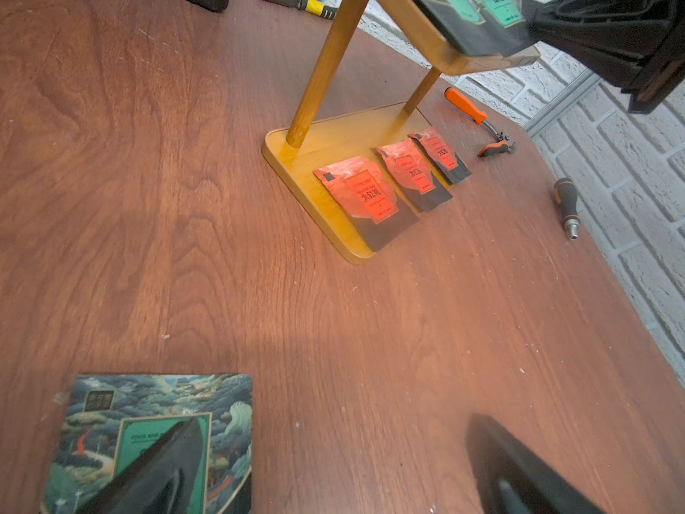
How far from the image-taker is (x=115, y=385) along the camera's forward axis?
133 millimetres

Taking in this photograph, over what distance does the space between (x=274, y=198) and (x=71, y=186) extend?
0.411 feet

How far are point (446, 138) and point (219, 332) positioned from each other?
0.442m

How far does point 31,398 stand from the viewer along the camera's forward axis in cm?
12.1

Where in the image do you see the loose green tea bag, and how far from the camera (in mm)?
(87, 436), 120 mm

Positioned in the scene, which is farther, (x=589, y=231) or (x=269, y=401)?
(x=589, y=231)

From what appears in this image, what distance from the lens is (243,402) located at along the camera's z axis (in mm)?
156

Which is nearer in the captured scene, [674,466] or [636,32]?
[636,32]

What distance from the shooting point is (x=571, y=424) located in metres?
0.294

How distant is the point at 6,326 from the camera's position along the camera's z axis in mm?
128

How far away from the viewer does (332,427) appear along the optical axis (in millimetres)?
175

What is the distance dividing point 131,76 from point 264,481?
283mm

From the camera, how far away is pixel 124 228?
17.1 centimetres

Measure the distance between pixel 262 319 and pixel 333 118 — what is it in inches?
9.06

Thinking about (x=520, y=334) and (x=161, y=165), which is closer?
(x=161, y=165)

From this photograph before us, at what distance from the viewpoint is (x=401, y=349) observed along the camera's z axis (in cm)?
22.9

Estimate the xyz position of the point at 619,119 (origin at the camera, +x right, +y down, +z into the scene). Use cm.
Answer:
(60.4, -28.1, 64.7)

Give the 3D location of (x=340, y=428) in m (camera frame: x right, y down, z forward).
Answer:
(-0.002, 0.101, 0.177)
